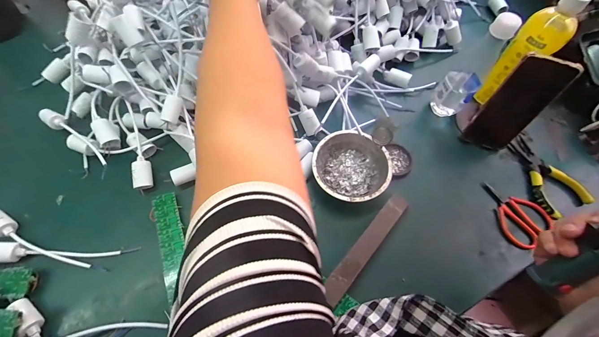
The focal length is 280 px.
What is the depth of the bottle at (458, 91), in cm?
52.3
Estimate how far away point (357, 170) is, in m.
0.44
